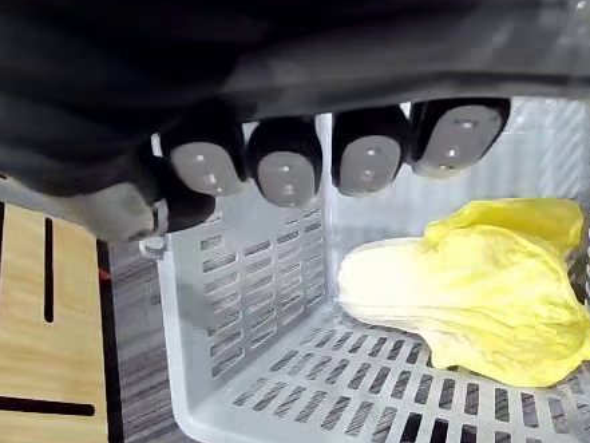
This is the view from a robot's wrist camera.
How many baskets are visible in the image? There is one basket visible.
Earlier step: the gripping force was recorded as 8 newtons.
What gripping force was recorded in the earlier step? The recorded gripping force was 8 newtons.
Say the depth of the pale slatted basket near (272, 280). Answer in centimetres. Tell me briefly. Estimated at 31.5cm.
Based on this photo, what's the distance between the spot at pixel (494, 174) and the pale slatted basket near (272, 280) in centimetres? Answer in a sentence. That's roughly 18.6cm.
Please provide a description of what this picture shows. A black robotic hand with grey fingertips is positioned above a pale slotted plastic basket containing a yellow and white leafy vegetable, with a light wooden surface visible to the left.
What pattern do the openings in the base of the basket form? Rows of narrow slots
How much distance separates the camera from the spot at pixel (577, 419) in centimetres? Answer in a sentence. That's 23.0cm.
